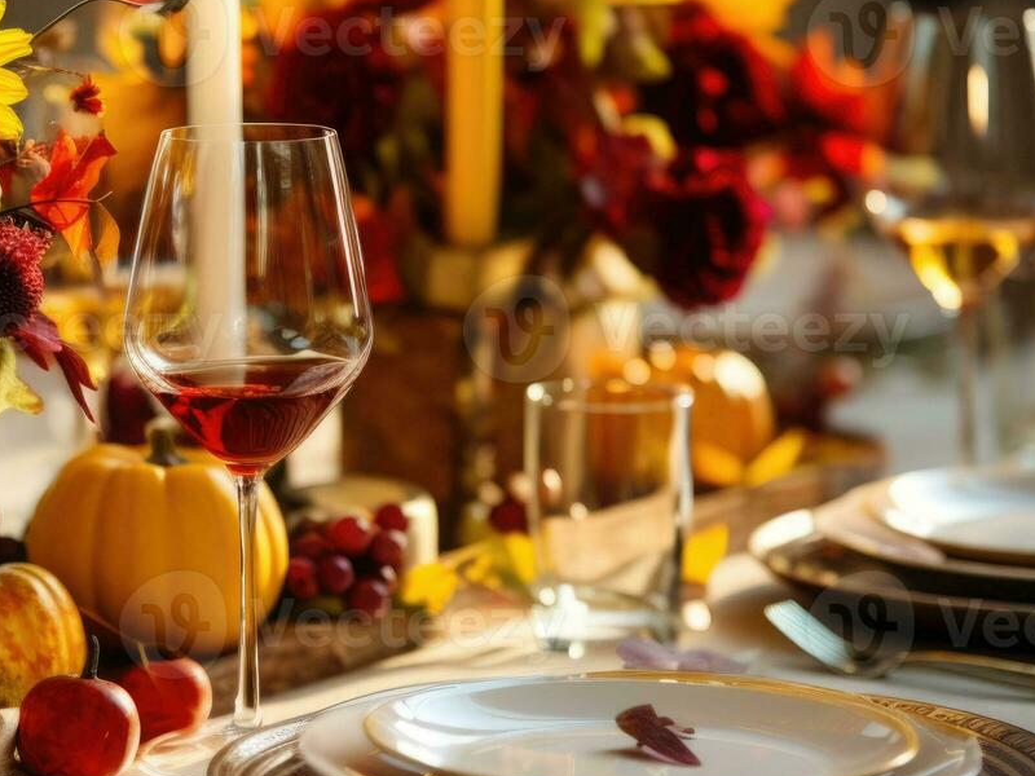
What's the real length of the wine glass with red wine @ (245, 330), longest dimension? Approximately 260 mm
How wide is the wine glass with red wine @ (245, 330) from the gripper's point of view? Approximately 98 mm
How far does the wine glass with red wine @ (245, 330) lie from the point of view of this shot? Approximately 1251 mm
